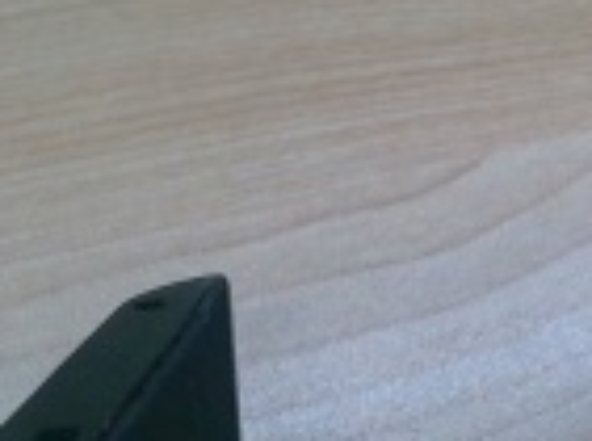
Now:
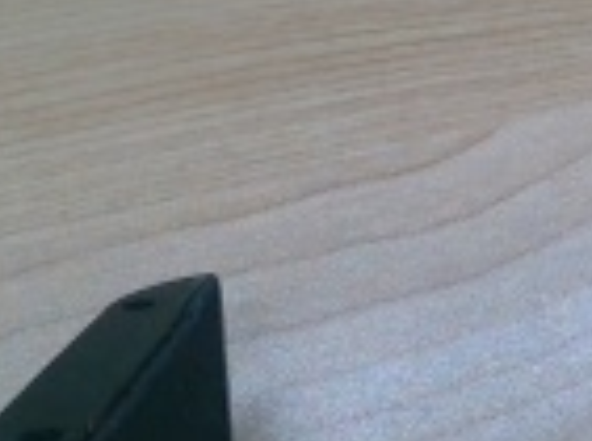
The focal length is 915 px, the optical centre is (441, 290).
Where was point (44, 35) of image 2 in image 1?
[45, 63]
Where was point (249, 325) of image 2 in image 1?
[248, 350]
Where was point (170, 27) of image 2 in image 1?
[168, 56]
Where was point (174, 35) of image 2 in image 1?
[172, 64]
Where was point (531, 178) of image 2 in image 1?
[515, 208]
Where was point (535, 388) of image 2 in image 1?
[519, 411]
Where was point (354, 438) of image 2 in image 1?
out of view
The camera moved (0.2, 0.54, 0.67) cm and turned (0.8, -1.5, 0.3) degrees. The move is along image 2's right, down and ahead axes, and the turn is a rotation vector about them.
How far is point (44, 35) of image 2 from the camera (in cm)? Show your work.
Same point in image 1: (45, 63)
Lens distortion: small
With the camera's turn undone = (45, 63) rotated by (-0.8, 1.5, -0.3) degrees = (73, 81)
Parallax in y = 81 − 35 = 46 px
Pixels from centre = 81 − 290 = -209 px
Depth = (focal length × move down − pixels from centre × move ahead) / parallax = (915 × 0.54 − (-209) × 0.67) / 46 = (494.1 − (-140.03)) / 46 = 634.13 / 46 = 13.8 cm
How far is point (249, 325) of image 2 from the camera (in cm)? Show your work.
Same point in image 1: (248, 350)
Lens distortion: small
With the camera's turn undone = (248, 350) rotated by (-0.8, 1.5, -0.3) degrees = (273, 363)
Parallax in y = 363 − 325 = 38 px
Pixels from centre = 363 − 290 = 73 px
Depth = (focal length × move down − pixels from centre × move ahead) / parallax = (915 × 0.54 − 73 × 0.67) / 38 = (494.1 − 48.91) / 38 = 445.19 / 38 = 11.7 cm
